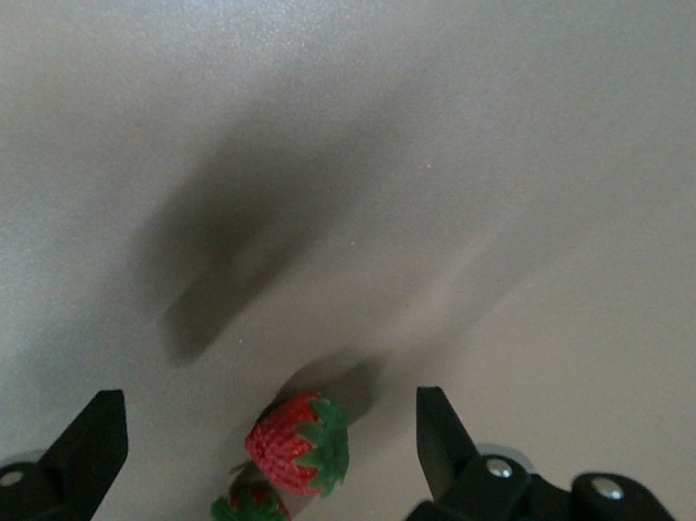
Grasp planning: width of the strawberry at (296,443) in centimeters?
3.3
